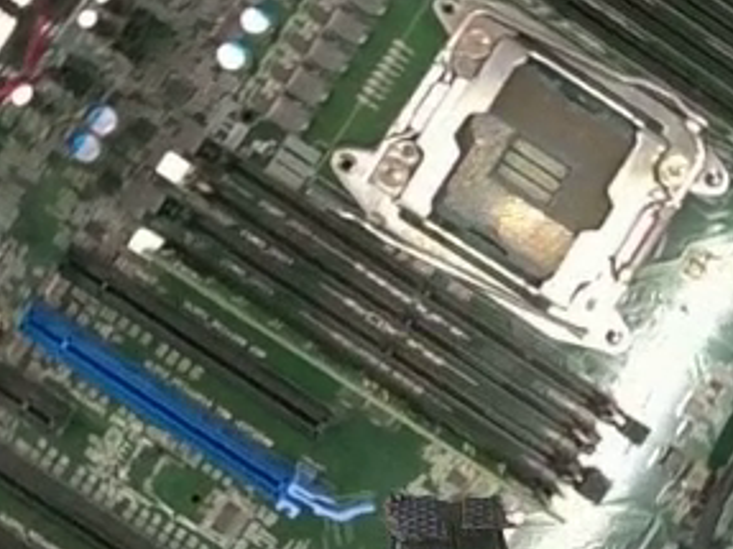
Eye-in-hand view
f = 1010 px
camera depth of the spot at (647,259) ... 29.8 cm.
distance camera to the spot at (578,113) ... 29.4 cm.
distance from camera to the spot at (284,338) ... 28.6 cm.
